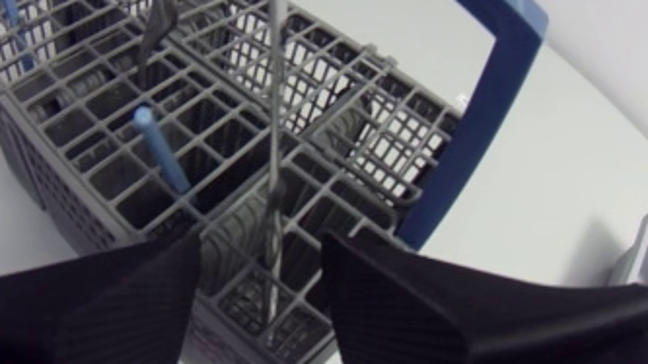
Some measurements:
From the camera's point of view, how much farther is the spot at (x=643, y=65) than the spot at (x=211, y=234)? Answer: Around 35.3cm
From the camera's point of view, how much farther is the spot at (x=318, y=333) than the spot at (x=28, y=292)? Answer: Around 6.6cm
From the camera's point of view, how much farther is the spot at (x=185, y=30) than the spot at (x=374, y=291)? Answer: Around 9.1cm
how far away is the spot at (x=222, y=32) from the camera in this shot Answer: Around 20.6cm
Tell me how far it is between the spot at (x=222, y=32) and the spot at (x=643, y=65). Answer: Around 58.2cm
